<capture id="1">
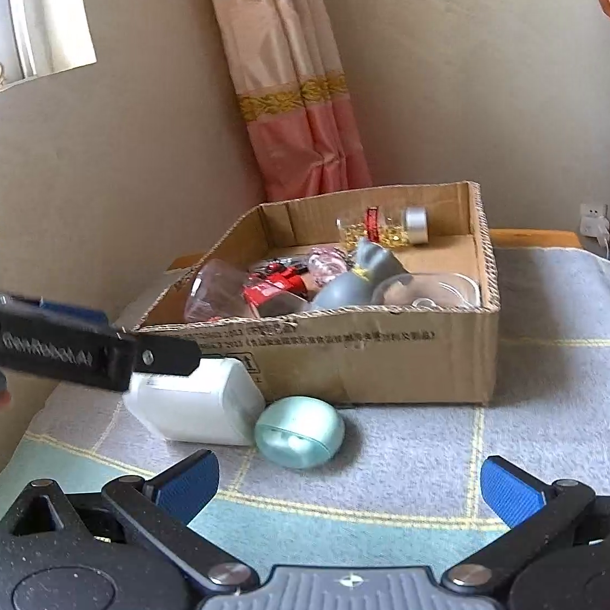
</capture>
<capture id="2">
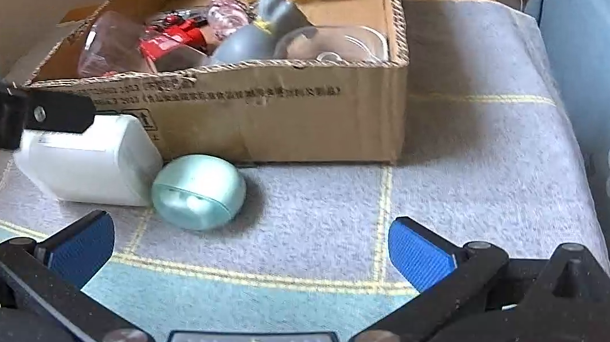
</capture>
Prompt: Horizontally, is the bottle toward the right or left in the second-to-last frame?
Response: left

